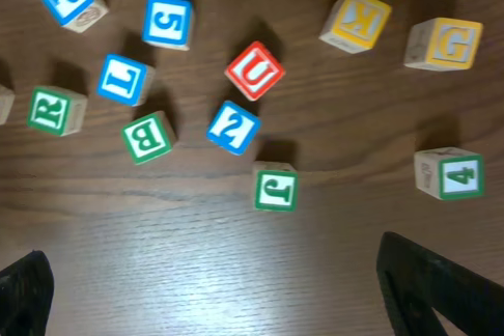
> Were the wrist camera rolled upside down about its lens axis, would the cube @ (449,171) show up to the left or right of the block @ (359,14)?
left
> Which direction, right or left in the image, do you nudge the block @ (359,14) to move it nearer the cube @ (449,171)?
right
